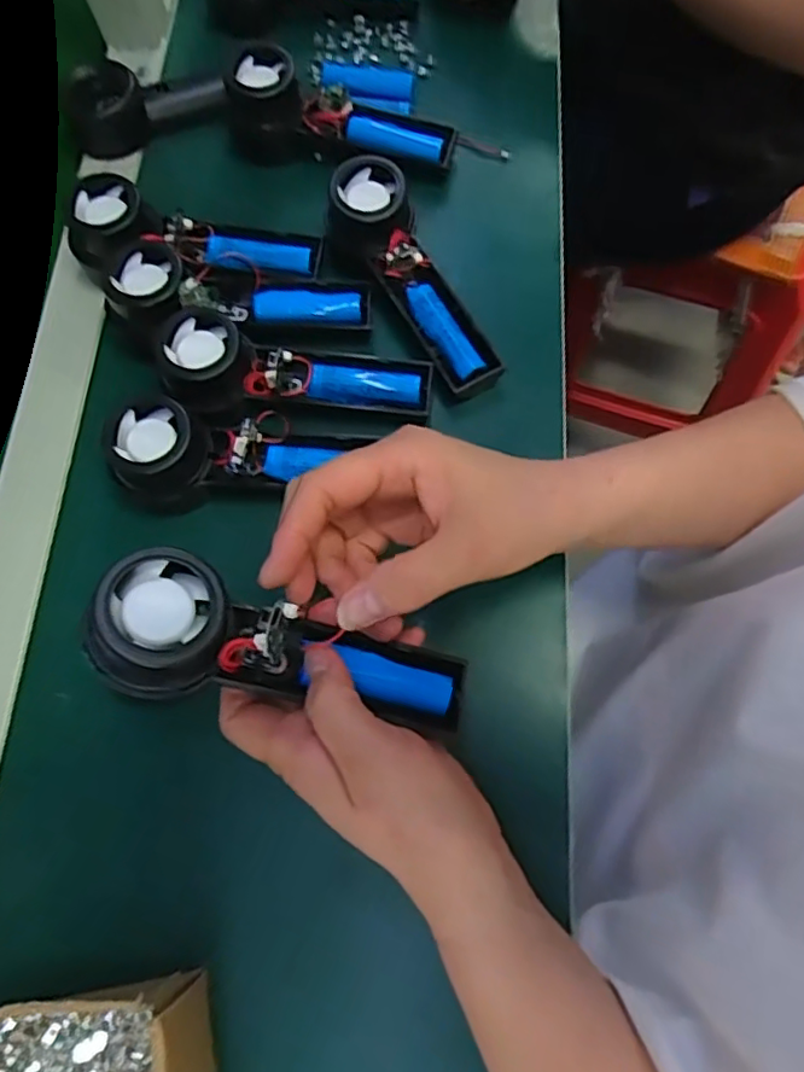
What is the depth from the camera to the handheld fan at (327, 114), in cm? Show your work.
Opposite edges: (227, 74), (443, 176)
Physical span across the view ~ 16.3 cm
Span in pixels = sqrt((443 - 227)**2 + (176 - 74)**2) = 239 px
Focal length ~ 700 px
Distance from the camera = focal length * physical span / span in pixels = 700 * 16.3 / 239 = 47.7 cm
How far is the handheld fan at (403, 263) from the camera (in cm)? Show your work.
Opposite edges: (341, 163), (465, 398)
Physical span across the view ~ 16.5 cm
Span in pixels = sqrt((465 - 341)**2 + (398 - 163)**2) = 266 px
Distance from the camera = focal length * physical span / span in pixels = 700 * 16.5 / 266 = 43.4 cm
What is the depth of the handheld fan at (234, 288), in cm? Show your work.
Opposite edges: (105, 300), (367, 292)
Physical span across the view ~ 16.0 cm
Span in pixels = sqrt((367 - 105)**2 + (300 - 292)**2) = 262 px
Distance from the camera = focal length * physical span / span in pixels = 700 * 16.0 / 262 = 42.7 cm
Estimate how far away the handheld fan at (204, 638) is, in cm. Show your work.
Opposite edges: (85, 621), (466, 669)
Physical span across the view ~ 15.9 cm
Span in pixels = sqrt((466 - 85)**2 + (669 - 621)**2) = 384 px
Distance from the camera = focal length * physical span / span in pixels = 700 * 15.9 / 384 = 29.0 cm
